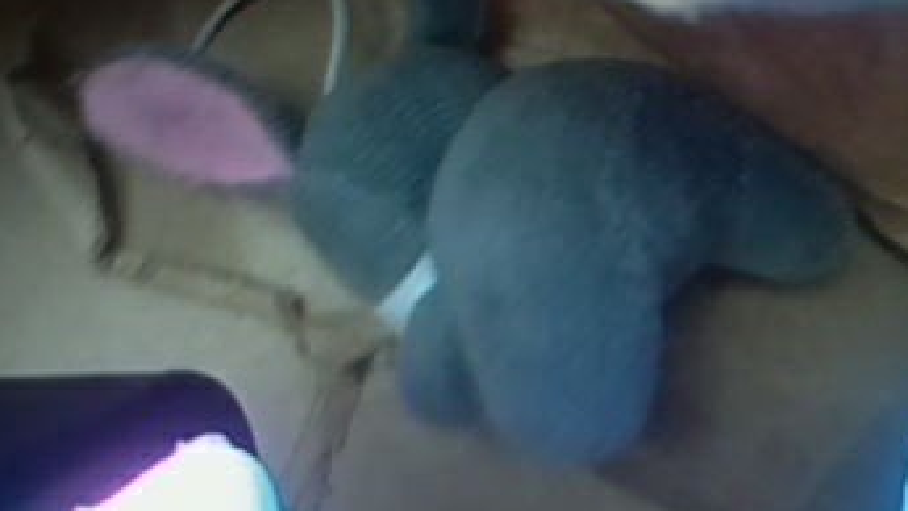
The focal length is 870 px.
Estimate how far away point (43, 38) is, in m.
0.131
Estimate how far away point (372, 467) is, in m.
0.123
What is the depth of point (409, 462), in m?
0.124
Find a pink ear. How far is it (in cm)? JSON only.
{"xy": [164, 114], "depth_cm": 10.7}
